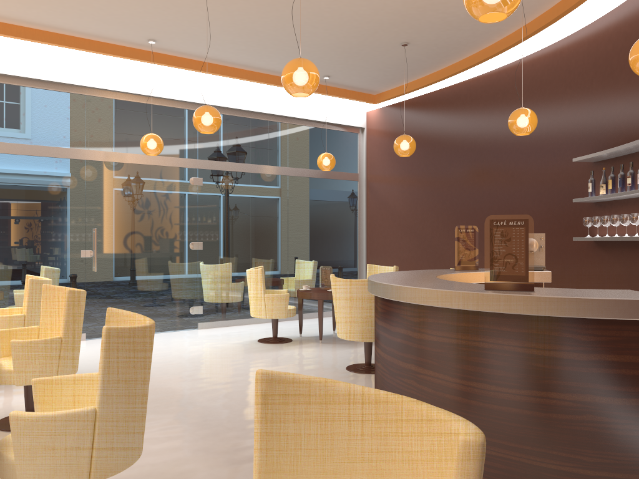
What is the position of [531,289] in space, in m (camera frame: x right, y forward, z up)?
(1.14, 2.97, -0.27)

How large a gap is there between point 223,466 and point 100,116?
594 cm

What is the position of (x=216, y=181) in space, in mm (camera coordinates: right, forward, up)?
(-1627, 8773, 915)

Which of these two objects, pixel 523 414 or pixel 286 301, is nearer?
pixel 523 414

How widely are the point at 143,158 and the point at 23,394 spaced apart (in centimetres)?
407

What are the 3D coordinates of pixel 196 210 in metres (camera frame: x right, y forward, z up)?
(-1.91, 8.58, 0.45)

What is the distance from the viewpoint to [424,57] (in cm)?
790

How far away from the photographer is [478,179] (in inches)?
319

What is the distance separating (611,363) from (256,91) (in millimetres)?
7507

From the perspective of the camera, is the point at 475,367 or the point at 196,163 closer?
the point at 475,367

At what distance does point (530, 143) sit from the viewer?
7.20 m

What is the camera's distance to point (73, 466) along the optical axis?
2285 millimetres

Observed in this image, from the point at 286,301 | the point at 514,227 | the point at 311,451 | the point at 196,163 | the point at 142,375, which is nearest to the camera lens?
the point at 311,451

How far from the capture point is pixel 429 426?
1247 millimetres

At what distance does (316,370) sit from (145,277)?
3506 millimetres

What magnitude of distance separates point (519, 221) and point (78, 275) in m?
6.40

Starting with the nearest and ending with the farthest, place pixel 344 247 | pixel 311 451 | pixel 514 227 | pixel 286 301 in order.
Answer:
1. pixel 311 451
2. pixel 514 227
3. pixel 286 301
4. pixel 344 247

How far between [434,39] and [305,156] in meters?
3.26

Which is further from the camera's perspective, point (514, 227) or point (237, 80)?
point (237, 80)

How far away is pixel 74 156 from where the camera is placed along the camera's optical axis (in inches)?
298

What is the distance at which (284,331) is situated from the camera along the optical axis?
8399mm

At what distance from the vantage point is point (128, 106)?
800 centimetres

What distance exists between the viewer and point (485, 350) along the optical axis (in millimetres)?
2955
